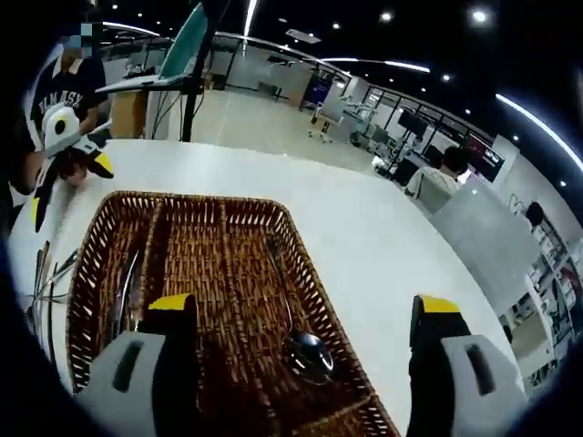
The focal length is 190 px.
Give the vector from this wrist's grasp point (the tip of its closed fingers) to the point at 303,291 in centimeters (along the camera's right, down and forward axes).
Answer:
(-0.9, 3.2, 7.3)

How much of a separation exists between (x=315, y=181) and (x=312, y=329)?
351mm

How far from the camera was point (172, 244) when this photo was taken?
0.636 feet

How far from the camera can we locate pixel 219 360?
0.119 meters

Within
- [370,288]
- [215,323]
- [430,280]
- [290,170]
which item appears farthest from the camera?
[290,170]

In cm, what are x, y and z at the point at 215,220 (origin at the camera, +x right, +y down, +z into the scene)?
(-11.4, 1.0, 23.7)

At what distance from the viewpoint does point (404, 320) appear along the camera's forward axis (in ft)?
0.744

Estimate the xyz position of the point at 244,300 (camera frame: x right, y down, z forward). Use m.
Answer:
(-0.060, 0.092, 0.179)

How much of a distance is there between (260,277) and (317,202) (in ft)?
0.729

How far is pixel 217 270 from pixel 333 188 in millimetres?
353

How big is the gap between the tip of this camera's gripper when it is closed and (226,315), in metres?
0.101

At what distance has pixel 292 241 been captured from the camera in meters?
0.224

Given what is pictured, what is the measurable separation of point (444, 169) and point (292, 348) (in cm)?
148.0

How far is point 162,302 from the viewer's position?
3.15 inches

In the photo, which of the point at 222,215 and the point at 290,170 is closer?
the point at 222,215

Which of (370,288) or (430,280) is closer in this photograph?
(370,288)

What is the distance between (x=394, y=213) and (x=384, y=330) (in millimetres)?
372

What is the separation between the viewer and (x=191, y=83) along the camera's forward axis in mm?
461

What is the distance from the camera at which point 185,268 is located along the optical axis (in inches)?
7.07

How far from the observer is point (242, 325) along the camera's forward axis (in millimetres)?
157

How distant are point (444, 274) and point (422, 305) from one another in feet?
1.351

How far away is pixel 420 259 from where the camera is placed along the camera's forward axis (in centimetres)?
37.3

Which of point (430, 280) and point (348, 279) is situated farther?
point (430, 280)

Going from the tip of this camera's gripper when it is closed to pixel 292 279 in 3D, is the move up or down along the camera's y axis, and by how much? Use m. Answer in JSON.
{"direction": "down", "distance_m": 0.025}

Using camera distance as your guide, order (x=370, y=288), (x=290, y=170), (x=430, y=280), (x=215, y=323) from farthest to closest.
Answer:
(x=290, y=170), (x=430, y=280), (x=370, y=288), (x=215, y=323)

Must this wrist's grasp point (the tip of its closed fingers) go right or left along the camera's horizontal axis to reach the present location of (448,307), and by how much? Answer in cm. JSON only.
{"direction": "right", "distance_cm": 6.9}

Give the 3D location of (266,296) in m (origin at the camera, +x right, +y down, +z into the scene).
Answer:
(-0.038, 0.090, 0.192)
